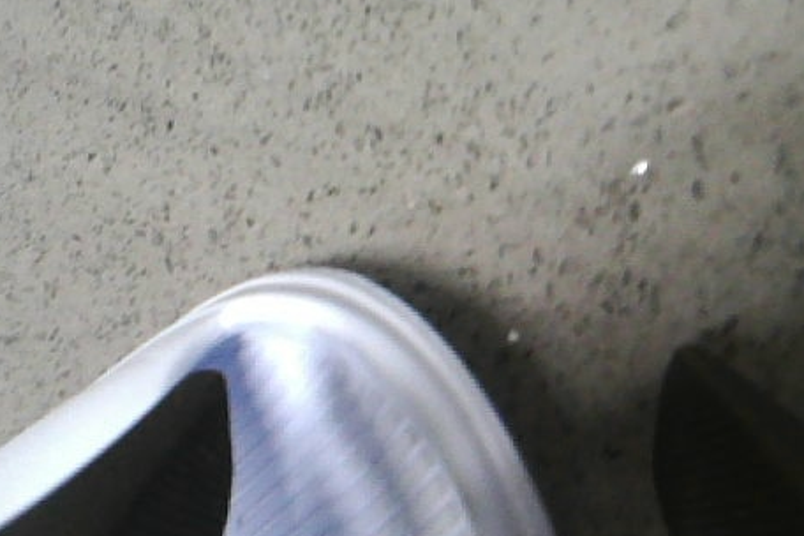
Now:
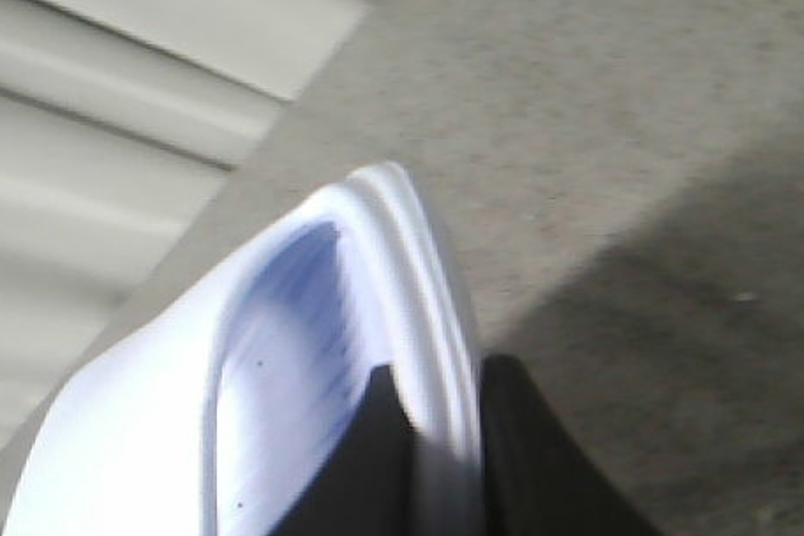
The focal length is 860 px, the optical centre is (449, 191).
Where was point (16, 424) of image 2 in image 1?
out of view
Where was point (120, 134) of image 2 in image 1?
out of view
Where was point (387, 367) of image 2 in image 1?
moved
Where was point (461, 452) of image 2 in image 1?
moved
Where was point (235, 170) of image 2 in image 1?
out of view
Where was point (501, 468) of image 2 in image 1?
on the gripper
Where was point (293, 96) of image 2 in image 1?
out of view
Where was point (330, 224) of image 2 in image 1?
moved
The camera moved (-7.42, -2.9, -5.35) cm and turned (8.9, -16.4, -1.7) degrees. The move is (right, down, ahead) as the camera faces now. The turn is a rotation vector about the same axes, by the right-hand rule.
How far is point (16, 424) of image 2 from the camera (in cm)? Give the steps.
Match in image 1: out of view, so can't triangulate
Depth ≈ 79.0 cm
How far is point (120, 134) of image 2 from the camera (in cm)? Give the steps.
Match in image 1: out of view, so can't triangulate
Depth ≈ 57.8 cm
